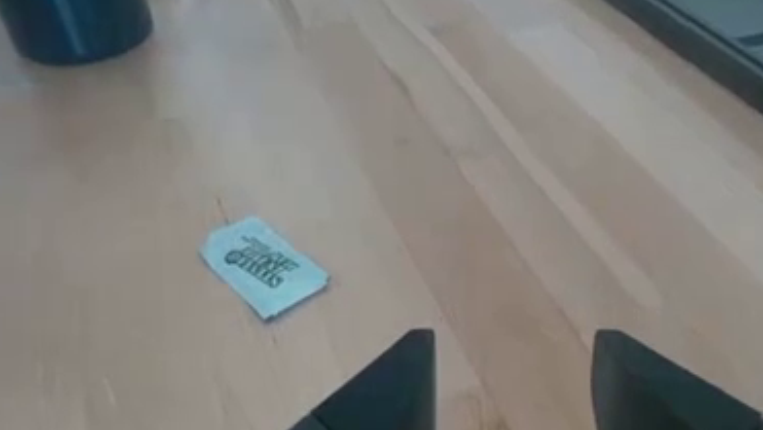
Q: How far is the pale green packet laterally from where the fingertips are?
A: Left 3.7 inches.
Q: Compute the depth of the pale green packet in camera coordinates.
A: 11.8 inches.
